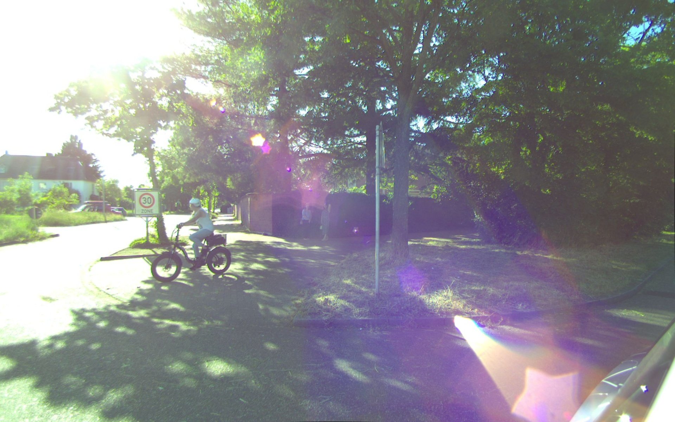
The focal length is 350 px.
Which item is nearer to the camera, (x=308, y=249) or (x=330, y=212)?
(x=308, y=249)

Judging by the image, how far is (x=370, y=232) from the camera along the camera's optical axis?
1720 centimetres

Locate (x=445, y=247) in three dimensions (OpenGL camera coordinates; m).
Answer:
(3.70, -1.27, -11.48)

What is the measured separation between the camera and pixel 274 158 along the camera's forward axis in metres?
12.4

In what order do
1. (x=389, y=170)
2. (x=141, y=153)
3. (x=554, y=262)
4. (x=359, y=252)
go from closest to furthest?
1. (x=554, y=262)
2. (x=359, y=252)
3. (x=141, y=153)
4. (x=389, y=170)

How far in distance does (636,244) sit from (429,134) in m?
8.43

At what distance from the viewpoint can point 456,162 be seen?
23050 mm

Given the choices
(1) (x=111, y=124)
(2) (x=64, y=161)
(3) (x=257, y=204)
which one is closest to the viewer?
(1) (x=111, y=124)

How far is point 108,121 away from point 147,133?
1598 millimetres

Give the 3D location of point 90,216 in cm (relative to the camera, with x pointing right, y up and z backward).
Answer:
(-2319, -91, -3332)

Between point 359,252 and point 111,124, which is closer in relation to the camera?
point 359,252

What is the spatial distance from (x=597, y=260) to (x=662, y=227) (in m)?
14.3

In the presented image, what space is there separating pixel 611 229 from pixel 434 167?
9.72 m

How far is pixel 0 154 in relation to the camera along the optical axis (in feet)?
208

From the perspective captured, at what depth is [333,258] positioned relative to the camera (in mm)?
10066

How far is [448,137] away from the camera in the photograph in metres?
12.0

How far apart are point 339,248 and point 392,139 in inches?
561

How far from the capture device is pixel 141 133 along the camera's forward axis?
11.9 m

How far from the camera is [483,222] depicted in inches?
534

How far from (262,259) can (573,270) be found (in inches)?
301

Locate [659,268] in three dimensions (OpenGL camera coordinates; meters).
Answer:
(7.91, -1.44, -8.47)

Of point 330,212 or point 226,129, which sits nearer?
point 226,129

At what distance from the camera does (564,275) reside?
290 inches
